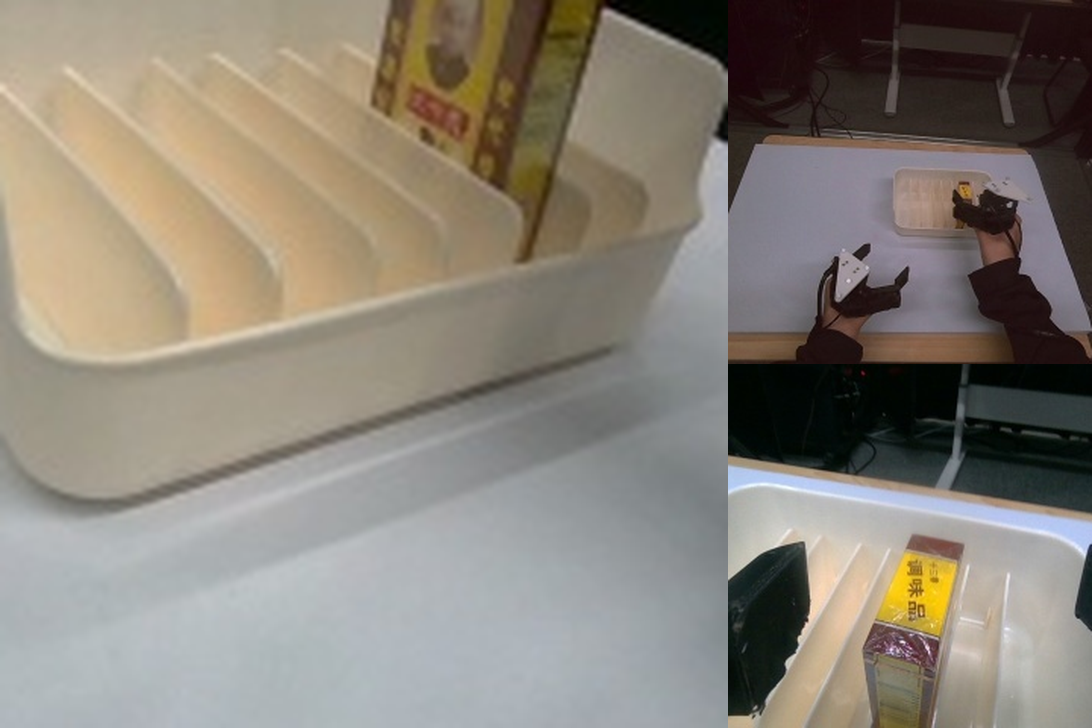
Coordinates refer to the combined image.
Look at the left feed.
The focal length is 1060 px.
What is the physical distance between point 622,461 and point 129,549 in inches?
5.66

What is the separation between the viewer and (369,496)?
0.912 ft

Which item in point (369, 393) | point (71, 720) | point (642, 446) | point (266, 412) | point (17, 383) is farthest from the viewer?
point (642, 446)

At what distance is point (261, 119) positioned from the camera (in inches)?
12.69

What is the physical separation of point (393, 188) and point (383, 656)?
122 mm

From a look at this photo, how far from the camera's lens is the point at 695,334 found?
1.244 feet

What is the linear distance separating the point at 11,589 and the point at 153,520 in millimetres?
38

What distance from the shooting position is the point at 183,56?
1.118 feet

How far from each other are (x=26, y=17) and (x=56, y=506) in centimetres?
14.7

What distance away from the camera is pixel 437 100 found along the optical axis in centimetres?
30.6

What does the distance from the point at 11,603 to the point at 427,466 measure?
11.6 centimetres

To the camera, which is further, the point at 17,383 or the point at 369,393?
the point at 369,393

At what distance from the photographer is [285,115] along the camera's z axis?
316 millimetres

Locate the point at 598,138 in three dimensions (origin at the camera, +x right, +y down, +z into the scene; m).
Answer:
(0.079, -0.076, 0.363)

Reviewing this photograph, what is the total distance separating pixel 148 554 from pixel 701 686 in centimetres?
13.0

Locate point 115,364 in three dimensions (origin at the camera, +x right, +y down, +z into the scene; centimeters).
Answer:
(-5.3, 0.0, 22.2)

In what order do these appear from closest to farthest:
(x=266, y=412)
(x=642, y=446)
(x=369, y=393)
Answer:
(x=266, y=412)
(x=369, y=393)
(x=642, y=446)

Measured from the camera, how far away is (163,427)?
0.794ft

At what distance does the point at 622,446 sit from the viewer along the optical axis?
1.034 feet

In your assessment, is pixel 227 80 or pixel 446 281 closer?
pixel 446 281

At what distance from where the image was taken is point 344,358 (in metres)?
0.266

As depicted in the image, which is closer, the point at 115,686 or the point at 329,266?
the point at 115,686

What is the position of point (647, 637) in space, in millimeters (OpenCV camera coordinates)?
(67, 65, 255)
